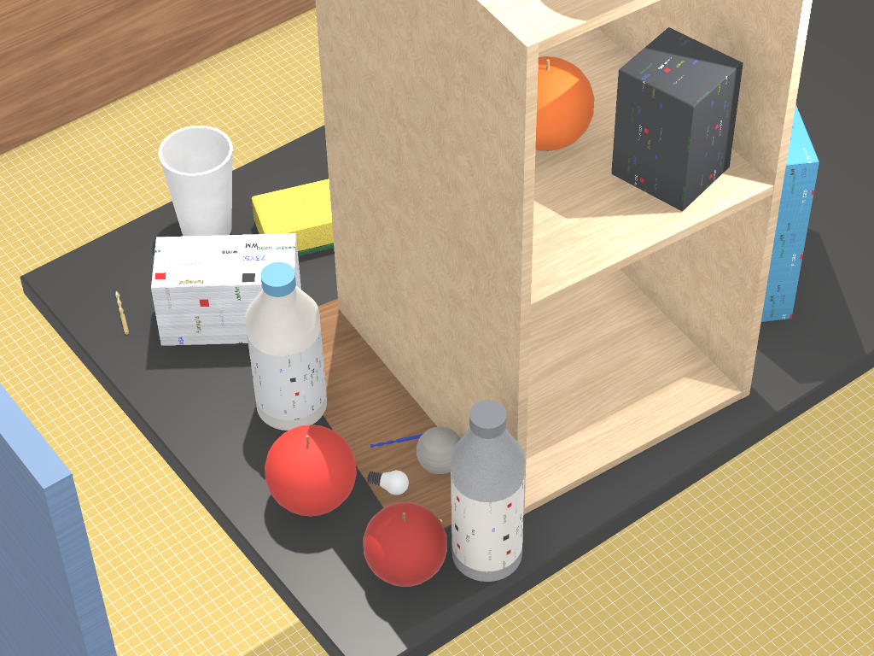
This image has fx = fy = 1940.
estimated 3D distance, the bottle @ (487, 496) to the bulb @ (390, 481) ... 0.16 metres.
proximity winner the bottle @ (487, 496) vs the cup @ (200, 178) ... The bottle.
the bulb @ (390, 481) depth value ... 1.73 metres.
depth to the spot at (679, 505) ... 2.71 metres.
